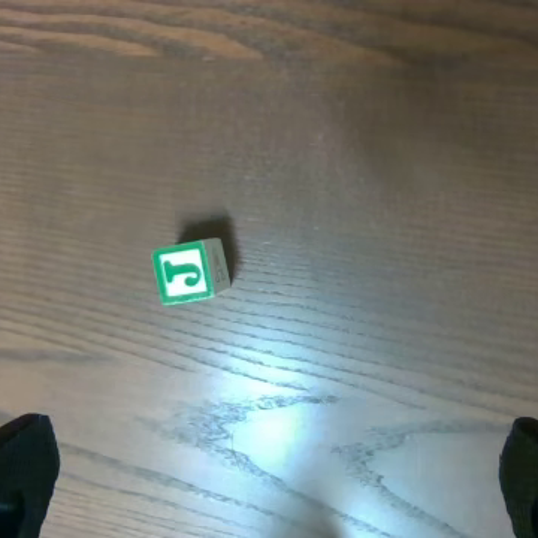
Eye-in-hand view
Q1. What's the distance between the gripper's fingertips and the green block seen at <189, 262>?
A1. About 16.0 cm.

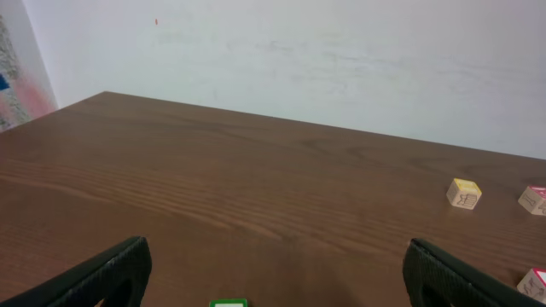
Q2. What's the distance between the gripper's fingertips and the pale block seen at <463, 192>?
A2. About 39.4 cm.

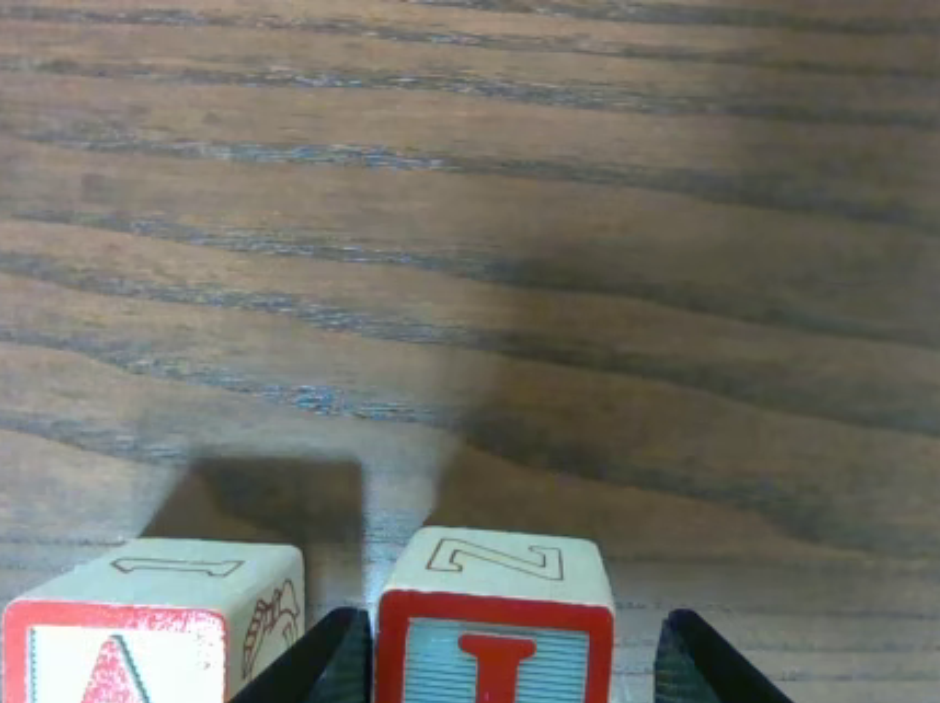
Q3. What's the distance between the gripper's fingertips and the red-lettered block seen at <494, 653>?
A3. About 1.2 cm.

